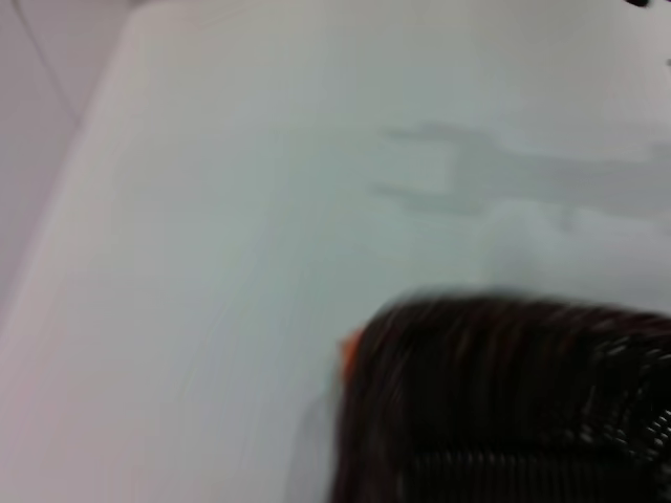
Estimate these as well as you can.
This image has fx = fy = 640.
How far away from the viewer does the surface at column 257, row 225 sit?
about 47.0 centimeters
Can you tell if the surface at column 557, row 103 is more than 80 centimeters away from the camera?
no
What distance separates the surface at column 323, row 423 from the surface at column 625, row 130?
about 32.2 centimeters
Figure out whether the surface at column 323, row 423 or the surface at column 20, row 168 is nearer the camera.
the surface at column 323, row 423
